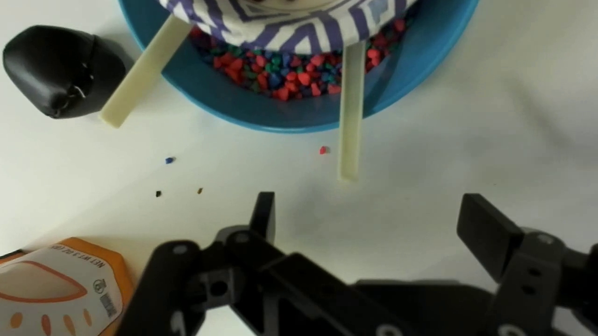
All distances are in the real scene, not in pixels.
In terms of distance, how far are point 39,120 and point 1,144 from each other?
39 mm

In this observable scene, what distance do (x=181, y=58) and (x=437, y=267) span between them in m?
0.21

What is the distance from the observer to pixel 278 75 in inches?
7.52

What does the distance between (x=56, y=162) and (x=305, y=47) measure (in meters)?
0.22

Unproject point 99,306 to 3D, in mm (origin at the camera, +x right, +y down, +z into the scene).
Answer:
(-129, 88, 219)

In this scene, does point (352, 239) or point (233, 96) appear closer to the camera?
point (233, 96)

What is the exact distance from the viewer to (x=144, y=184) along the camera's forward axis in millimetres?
249

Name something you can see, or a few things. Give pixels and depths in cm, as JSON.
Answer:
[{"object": "patterned paper bowl", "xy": [299, 34], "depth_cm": 13.7}]

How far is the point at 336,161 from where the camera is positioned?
9.08 inches

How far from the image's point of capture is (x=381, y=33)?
0.623ft

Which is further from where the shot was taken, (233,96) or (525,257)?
(233,96)

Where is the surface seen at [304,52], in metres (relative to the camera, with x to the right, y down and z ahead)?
(0.001, -0.048, 0.140)

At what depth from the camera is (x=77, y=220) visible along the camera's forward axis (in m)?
0.26

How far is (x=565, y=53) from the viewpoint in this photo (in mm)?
206

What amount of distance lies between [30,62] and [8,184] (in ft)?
0.40

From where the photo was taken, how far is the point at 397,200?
231 millimetres

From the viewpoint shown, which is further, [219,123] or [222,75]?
[219,123]

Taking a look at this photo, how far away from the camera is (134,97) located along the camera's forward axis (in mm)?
159
